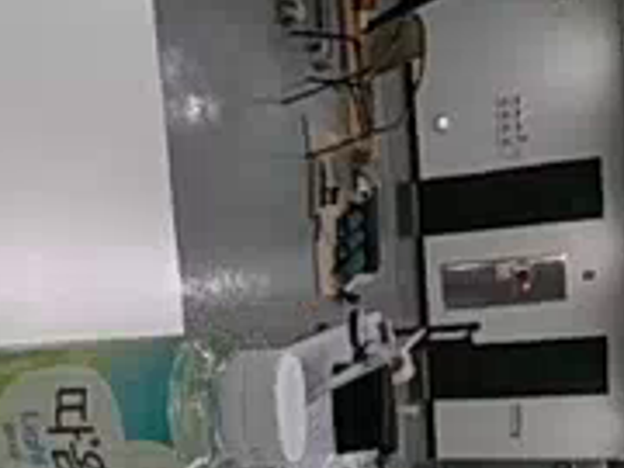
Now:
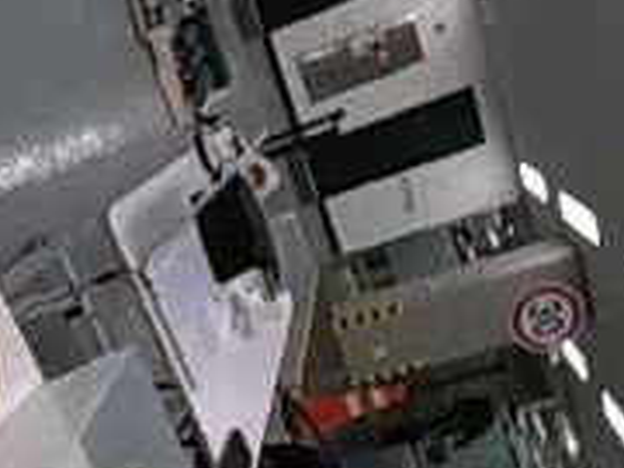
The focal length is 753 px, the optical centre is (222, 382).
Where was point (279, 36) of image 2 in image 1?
[431, 241]
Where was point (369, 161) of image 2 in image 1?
[486, 378]
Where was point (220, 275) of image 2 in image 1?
[339, 446]
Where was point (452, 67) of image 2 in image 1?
[592, 314]
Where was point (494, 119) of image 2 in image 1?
[622, 374]
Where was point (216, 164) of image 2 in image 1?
[362, 342]
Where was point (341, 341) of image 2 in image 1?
out of view
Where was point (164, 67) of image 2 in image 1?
[324, 240]
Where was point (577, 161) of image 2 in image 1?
out of view
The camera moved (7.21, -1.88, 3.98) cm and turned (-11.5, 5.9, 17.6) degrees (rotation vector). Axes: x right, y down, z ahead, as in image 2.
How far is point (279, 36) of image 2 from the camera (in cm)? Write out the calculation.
Match in image 1: (431, 241)
Lens distortion: small
Corrected for the turn = (431, 241) rotated by (11.5, -5.9, -17.6) degrees = (284, 34)
Shift in x = 284 - 279 = 5 px, too small to triangulate
Depth ≈ 790.0 cm
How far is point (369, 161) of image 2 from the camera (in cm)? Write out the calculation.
Match in image 1: (486, 378)
Lens distortion: small
Corrected for the turn = (486, 378) rotated by (11.5, -5.9, -17.6) degrees = (373, 160)
Shift in x = 373 - 369 = 4 px, too small to triangulate
Depth ≈ 836.0 cm
